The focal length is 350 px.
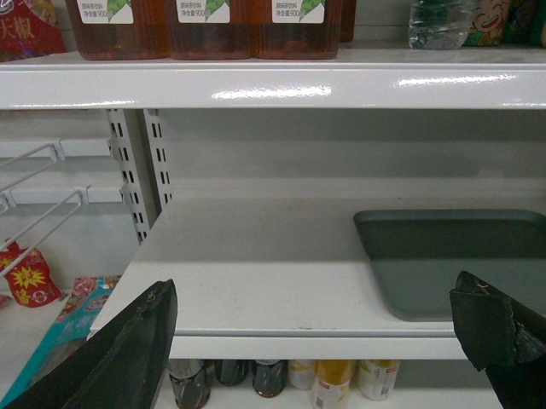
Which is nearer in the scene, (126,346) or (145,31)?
(126,346)

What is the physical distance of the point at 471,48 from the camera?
404mm

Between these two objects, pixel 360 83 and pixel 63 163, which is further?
pixel 63 163

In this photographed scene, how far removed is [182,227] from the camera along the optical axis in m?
0.606

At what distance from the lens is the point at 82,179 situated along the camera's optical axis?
25.97 inches

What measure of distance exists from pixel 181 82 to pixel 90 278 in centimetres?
67.2

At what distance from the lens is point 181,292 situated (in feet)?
1.530

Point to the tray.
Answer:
(452, 260)

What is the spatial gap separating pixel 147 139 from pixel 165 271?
0.282 meters

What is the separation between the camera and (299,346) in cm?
40.4

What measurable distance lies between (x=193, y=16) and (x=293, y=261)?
34.9 cm

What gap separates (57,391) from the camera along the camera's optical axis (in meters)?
0.062

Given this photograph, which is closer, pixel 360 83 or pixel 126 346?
pixel 126 346

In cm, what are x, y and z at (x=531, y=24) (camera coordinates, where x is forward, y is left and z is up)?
(42.1, -30.8, 23.0)

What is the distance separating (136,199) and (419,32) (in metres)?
0.579

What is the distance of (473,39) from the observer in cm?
42.6

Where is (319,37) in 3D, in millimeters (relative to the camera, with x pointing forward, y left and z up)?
(281, -32, 142)

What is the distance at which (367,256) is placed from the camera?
0.526 m
